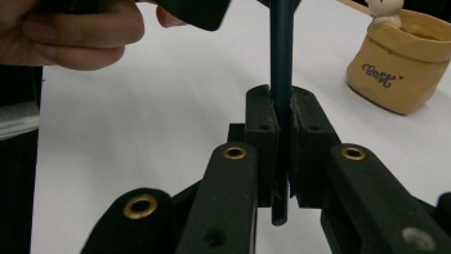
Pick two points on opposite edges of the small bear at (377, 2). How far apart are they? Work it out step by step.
Actual size ≈ 3.3 cm
Opposite edges: (364, 0), (402, 6)
Size in pixels = √((402 - 364)² + (6 - 0)²) = 38 px
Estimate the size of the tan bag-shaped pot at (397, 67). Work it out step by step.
Actual size ≈ 9.9 cm
Opposite edges: (379, 105), (426, 14)
Size in pixels = √((426 - 379)² + (105 - 14)²) = 102 px
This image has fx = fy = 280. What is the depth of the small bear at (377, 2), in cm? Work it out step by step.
Depth = focal length × actual size / size in pixels = 280 × 3.3 / 38 = 24.3 cm
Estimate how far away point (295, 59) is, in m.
0.341
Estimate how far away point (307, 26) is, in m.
0.437
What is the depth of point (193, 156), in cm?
20.5
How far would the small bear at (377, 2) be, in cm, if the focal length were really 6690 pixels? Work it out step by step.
Depth = focal length × actual size / size in pixels = 6690 × 3.3 / 38 = 581.0 cm
